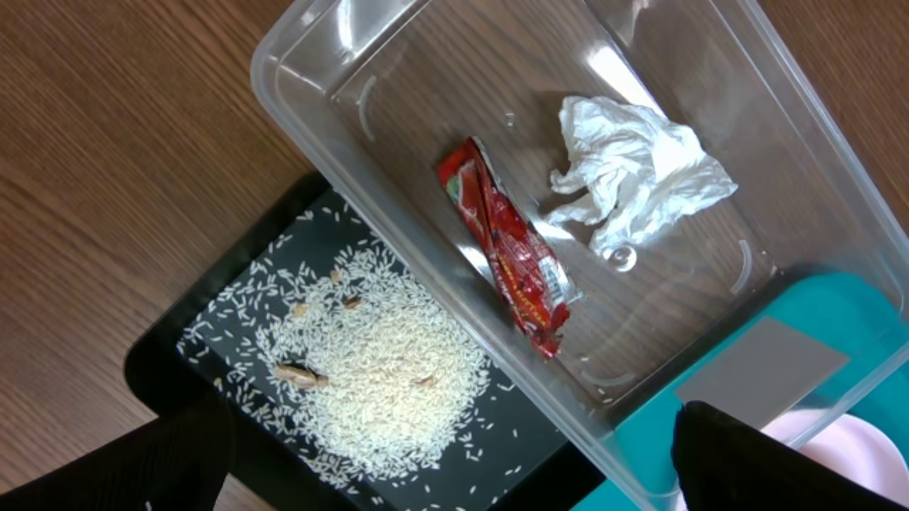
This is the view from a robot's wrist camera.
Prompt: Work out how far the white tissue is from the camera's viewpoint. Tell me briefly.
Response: The depth of the white tissue is 24.5 centimetres.

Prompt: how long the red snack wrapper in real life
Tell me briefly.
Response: End to end, the red snack wrapper spans about 13.0 centimetres.

